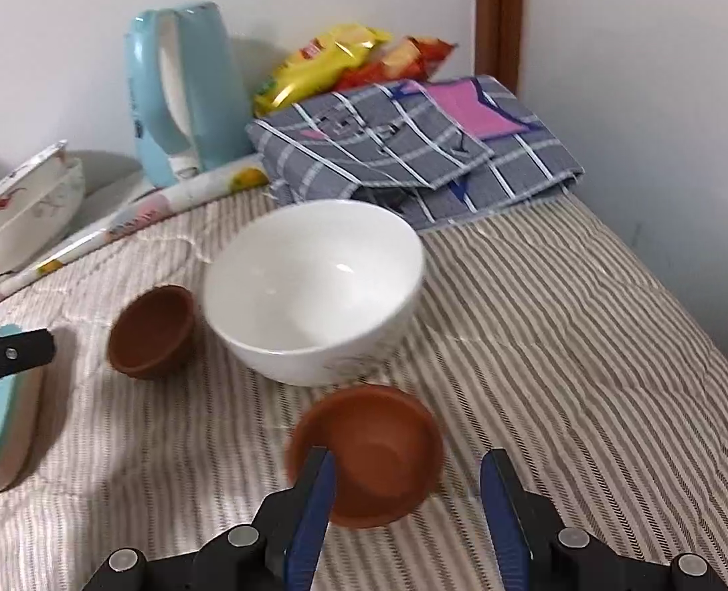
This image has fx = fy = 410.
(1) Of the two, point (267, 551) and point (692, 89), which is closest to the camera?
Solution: point (267, 551)
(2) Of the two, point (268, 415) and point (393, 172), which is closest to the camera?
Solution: point (268, 415)
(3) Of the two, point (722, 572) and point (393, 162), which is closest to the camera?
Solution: point (722, 572)
